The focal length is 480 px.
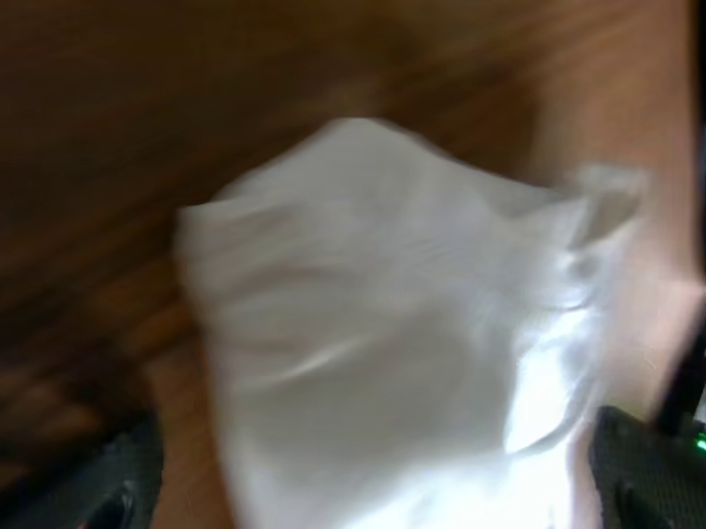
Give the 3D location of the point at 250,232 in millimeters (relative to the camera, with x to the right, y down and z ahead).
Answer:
(-21, -7, 102)

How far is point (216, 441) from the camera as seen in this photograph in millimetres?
109

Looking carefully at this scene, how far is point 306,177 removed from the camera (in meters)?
0.110

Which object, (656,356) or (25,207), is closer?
(25,207)

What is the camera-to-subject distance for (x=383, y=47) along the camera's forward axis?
129 millimetres

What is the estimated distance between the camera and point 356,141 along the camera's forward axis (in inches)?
4.63

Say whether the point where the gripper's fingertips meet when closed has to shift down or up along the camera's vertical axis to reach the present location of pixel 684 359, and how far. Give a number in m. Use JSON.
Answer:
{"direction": "down", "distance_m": 0.052}

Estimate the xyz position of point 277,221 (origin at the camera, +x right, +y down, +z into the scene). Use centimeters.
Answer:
(-1.6, -0.9, 10.4)

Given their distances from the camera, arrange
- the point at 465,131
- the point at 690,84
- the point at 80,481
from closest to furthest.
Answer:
the point at 80,481
the point at 465,131
the point at 690,84

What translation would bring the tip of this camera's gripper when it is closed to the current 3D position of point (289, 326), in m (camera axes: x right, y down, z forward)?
(-0.017, -0.020, 0.009)

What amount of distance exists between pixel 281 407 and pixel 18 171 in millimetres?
65

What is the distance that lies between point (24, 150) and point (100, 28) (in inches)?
0.99

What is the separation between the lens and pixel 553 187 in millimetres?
206

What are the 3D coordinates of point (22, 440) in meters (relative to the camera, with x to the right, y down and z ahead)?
(-0.058, 0.031, 0.085)

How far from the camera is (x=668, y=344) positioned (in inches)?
14.53

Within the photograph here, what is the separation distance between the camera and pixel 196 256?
10.0 cm

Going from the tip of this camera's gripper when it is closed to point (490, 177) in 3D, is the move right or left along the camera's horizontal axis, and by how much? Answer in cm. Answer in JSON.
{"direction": "right", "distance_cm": 4.4}

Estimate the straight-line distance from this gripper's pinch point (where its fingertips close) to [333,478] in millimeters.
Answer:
18

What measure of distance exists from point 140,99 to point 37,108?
1.7 cm

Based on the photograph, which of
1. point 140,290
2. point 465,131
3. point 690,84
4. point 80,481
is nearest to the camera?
point 80,481

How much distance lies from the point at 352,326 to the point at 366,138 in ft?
0.153

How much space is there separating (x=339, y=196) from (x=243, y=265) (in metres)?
0.027

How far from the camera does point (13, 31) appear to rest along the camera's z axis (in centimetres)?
7.8

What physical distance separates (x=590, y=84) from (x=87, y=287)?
0.224 m

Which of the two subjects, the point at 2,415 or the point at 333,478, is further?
the point at 333,478

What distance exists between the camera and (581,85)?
21.2 cm

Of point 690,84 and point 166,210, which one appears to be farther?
point 690,84
